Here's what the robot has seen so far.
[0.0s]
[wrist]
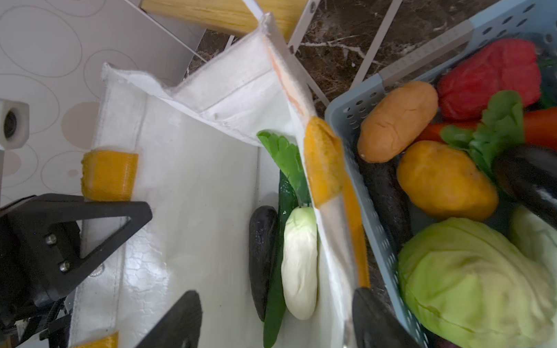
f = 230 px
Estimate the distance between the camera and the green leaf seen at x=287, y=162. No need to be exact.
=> 26 cm
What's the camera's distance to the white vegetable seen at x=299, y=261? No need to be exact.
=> 27 cm
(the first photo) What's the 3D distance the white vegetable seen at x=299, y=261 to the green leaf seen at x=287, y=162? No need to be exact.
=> 11 cm
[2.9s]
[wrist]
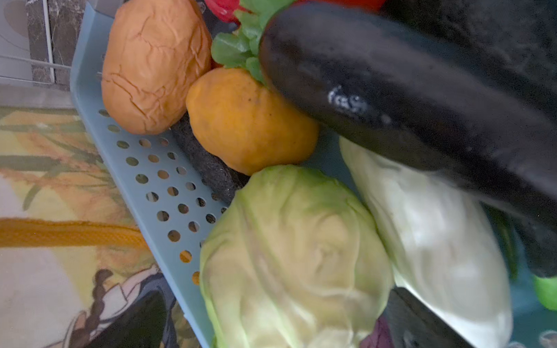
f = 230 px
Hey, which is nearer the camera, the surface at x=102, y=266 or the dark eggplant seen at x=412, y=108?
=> The dark eggplant seen at x=412, y=108
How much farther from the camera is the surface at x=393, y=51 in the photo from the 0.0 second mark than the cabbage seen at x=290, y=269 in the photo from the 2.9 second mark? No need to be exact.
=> 22 cm
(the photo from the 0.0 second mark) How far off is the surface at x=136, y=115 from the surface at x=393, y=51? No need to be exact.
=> 32 cm
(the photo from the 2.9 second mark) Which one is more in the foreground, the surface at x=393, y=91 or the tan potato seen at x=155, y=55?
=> The surface at x=393, y=91
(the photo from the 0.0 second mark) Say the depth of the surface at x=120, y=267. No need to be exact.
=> 20 cm
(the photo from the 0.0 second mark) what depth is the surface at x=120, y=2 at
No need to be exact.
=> 44 cm
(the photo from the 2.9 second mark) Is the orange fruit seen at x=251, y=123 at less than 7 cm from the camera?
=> No
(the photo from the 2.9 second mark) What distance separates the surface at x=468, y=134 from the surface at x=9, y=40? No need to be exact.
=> 71 cm
